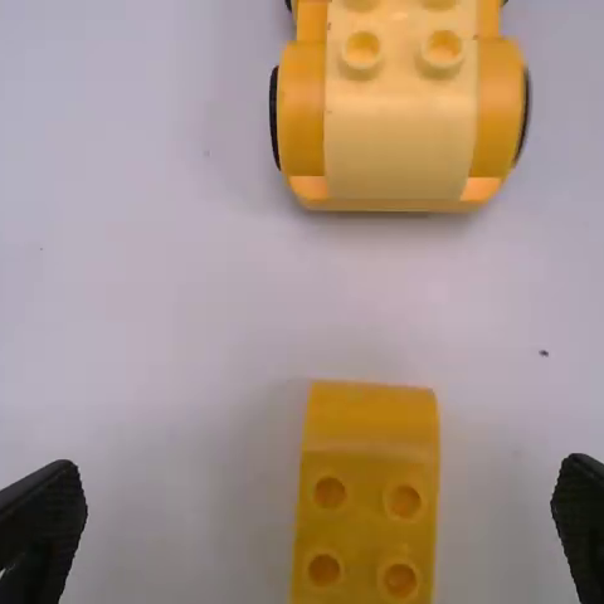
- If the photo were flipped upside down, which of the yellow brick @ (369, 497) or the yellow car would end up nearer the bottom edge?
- the yellow car
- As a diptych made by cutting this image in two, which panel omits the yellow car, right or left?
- left
